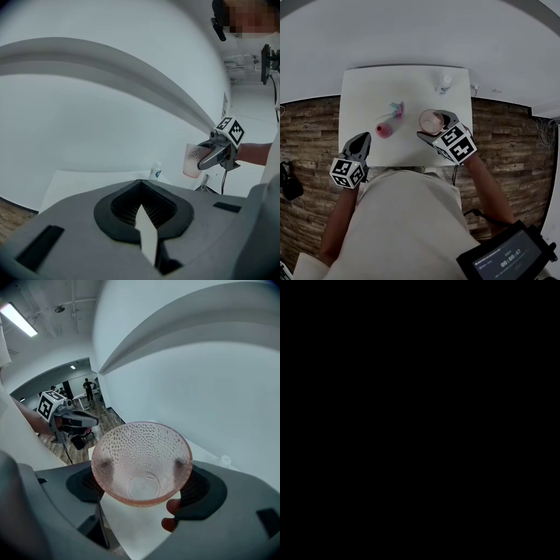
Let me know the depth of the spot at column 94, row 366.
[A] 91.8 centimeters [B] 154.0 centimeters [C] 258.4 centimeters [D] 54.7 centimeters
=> C
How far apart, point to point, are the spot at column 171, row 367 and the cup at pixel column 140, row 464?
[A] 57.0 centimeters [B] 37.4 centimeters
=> A
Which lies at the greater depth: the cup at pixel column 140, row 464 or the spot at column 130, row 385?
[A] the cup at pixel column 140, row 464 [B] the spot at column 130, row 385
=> B
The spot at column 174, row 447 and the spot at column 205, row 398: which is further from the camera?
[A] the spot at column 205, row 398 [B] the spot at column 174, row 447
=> A
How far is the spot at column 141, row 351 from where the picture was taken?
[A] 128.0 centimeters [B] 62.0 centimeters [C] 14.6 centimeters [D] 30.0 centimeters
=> B
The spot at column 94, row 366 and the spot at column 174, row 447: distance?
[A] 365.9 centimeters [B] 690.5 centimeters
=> A
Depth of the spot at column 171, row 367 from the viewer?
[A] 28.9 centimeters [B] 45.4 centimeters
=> B
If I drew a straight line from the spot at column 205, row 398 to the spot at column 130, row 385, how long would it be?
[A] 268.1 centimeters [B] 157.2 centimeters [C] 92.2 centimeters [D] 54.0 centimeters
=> C
